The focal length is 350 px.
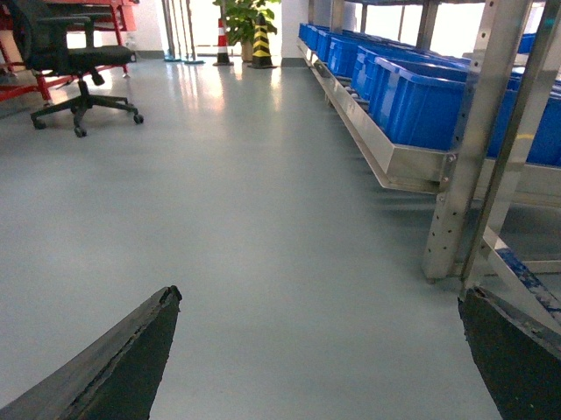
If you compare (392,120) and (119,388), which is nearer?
(119,388)

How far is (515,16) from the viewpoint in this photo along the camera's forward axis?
0.62 meters

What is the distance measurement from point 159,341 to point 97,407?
0.074ft

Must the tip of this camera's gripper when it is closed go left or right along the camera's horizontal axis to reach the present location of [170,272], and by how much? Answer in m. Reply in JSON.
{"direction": "left", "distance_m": 0.338}

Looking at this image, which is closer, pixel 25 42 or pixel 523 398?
pixel 523 398

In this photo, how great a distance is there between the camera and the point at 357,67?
139.3 centimetres

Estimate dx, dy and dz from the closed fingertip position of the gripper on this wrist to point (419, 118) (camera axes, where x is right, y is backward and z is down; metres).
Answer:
(0.301, -0.717, -0.256)

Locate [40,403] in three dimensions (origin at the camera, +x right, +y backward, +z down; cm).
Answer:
(-4.3, -6.2, 3.3)

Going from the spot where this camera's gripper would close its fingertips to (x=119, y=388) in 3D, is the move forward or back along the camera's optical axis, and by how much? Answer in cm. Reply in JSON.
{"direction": "back", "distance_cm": 2.7}

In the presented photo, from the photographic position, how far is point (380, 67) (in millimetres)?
1025

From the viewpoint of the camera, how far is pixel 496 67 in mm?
669

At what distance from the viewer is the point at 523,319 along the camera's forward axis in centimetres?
8.1

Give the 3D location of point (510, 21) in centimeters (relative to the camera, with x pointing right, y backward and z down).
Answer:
(40.1, -62.7, -35.4)

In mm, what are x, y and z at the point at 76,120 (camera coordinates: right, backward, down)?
(-1223, -2047, -575)

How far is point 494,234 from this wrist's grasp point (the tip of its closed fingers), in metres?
0.84

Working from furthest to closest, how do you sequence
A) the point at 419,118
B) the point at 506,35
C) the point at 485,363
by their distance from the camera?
the point at 419,118
the point at 506,35
the point at 485,363

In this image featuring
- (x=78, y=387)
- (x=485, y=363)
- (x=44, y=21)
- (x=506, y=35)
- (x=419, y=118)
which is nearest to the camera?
(x=78, y=387)

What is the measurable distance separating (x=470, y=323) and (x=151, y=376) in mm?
85

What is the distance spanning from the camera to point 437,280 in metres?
0.97

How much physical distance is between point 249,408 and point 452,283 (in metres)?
0.63

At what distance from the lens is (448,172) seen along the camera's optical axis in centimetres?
81.1

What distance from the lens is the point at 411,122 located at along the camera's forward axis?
0.83 m

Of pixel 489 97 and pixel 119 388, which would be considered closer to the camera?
pixel 119 388

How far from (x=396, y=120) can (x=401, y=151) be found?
0.10 m

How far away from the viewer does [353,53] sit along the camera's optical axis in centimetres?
158.8

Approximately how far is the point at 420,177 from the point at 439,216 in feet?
0.36
